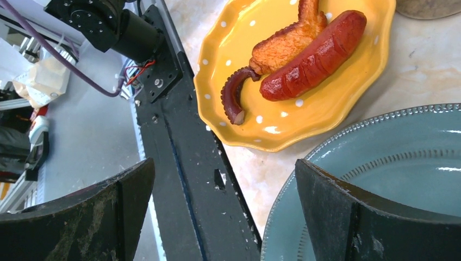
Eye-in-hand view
How far is the sausage at (317, 62) in front of your fingers, counting only the direction they point, in cm?
7.5
how far r the fingers from the grey-green plate at (394, 153)
Measure in cm.
11.1
Question for the scene: gripper goes 10 centimeters ahead in its facing direction — is the yellow dotted plate at (284, 122) still beyond it?
Nope.
For the yellow dotted plate at (284, 122), what's the left/right correction for the gripper, in cm? Positive means right.
5.2
